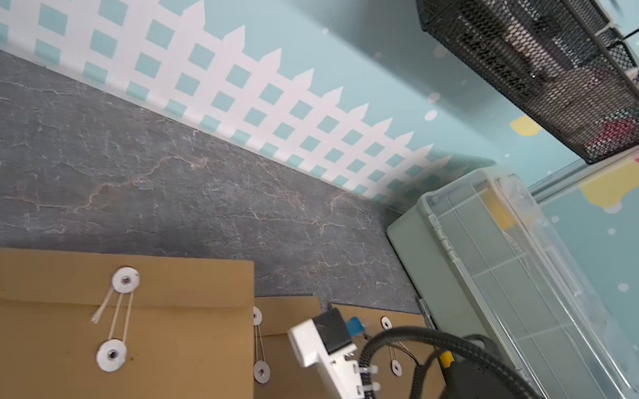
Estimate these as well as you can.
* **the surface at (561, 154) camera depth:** 75.4 cm
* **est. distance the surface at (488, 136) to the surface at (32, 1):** 73.5 cm
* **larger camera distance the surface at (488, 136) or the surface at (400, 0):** the surface at (488, 136)
